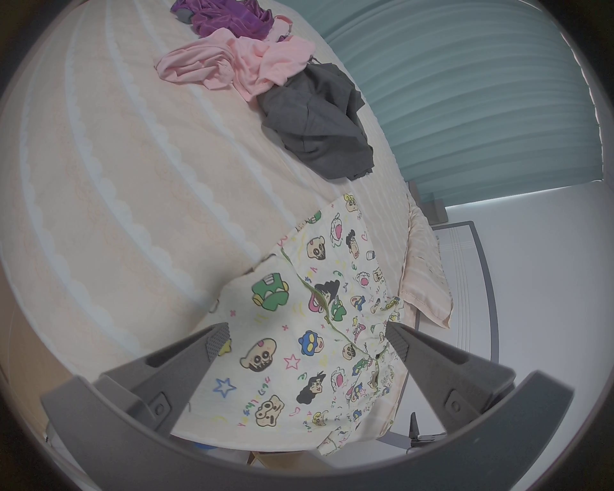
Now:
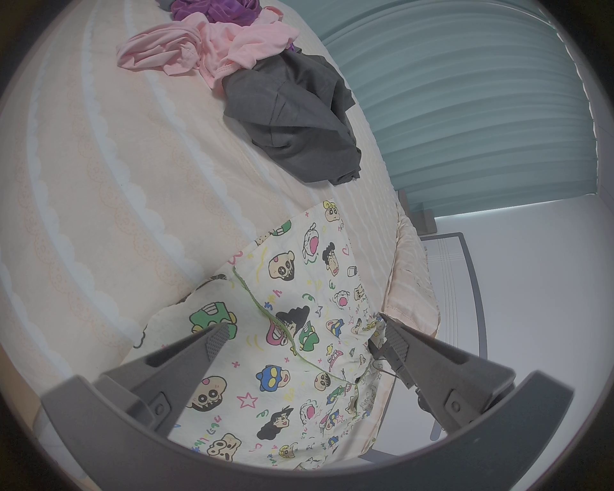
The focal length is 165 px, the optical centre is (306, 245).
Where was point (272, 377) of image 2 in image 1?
[310, 342]
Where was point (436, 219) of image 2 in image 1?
[446, 208]
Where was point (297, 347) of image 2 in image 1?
[330, 317]
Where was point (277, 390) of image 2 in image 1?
[314, 355]
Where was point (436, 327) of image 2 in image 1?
[449, 312]
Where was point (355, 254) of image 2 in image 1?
[372, 240]
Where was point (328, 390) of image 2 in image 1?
[354, 361]
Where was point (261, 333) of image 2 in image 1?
[304, 301]
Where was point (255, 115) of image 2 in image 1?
[291, 127]
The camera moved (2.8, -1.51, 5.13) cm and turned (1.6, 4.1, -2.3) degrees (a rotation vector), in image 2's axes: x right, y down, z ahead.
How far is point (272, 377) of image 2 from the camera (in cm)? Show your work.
Same point in image 1: (310, 342)
Lens distortion: too large to triangulate
Estimated depth ~ 17.6 cm
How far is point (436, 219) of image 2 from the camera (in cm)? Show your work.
Same point in image 1: (446, 208)
Lens distortion: too large to triangulate
Estimated depth ~ 131.0 cm
